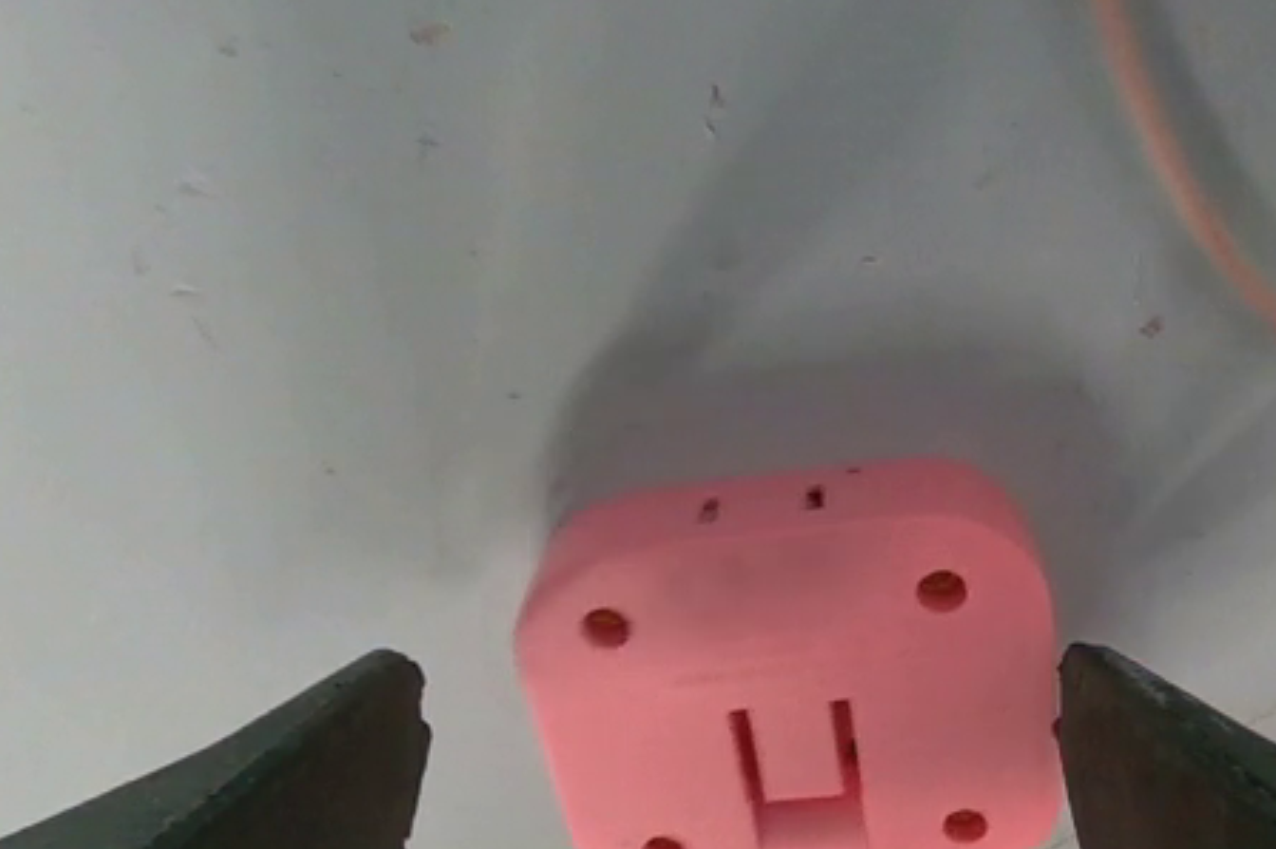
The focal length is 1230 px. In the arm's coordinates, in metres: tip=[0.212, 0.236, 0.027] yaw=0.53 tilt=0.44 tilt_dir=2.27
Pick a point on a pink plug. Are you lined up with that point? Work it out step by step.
Pink plug: pixel (787, 642)
Spot straight below the gripper: (737, 667)
Error right in the picture: about 0.006 m
Error up in the picture: about 0.005 m
Picture right, in the arm's axes = (cos(yaw), sin(yaw)) = (cos(0.53), sin(0.53)) = (0.863, 0.506)
Picture up, in the arm's axes = (-sin(yaw), cos(yaw)) = (-0.506, 0.863)
Move = error right * picture right + error up * picture up = 0.006 * (0.863, 0.506) + 0.005 * (-0.506, 0.863) = (0.003, 0.007) m
Goal = tip + move = (0.212, 0.236) + (0.003, 0.007) = (0.215, 0.243) m
Length of the move = sqrt(0.003^2 + 0.007^2) = 0.008 m
Lined up (within 0.02 m)? 0.008 < 0.02, so yes
